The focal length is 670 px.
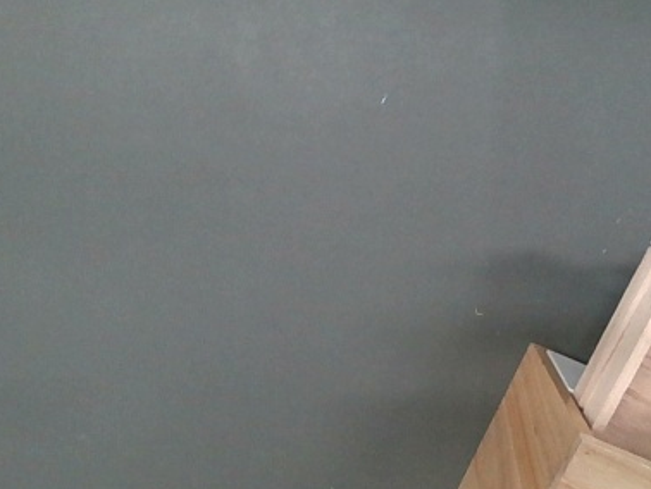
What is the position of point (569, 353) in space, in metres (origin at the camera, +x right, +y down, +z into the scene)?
(0.225, 0.100, 0.589)

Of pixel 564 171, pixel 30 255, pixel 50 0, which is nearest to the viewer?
pixel 564 171

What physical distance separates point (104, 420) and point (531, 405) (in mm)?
412

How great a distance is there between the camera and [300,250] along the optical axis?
61.1cm

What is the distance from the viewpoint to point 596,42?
0.55m

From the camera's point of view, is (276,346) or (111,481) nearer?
(276,346)

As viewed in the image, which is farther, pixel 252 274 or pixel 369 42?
pixel 252 274

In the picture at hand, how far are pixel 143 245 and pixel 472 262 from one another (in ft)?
0.98

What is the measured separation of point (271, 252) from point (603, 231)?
0.30 m

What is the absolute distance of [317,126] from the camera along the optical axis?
23.27 inches

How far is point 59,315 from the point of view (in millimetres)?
656

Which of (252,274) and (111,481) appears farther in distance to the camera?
(111,481)

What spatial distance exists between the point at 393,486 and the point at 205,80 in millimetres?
413

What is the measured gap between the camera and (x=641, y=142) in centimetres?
55.1

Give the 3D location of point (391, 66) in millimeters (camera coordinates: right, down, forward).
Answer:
(58, -150, 574)

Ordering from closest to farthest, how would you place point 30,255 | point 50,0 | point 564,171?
point 564,171
point 50,0
point 30,255

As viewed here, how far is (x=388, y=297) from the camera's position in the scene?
60.6 cm

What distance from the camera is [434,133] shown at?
0.58 metres

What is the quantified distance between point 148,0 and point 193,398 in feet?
1.17

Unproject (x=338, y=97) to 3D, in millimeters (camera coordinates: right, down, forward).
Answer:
(13, -125, 585)

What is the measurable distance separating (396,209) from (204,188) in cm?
17.2

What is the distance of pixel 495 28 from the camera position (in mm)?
556

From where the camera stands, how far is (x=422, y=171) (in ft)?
1.91
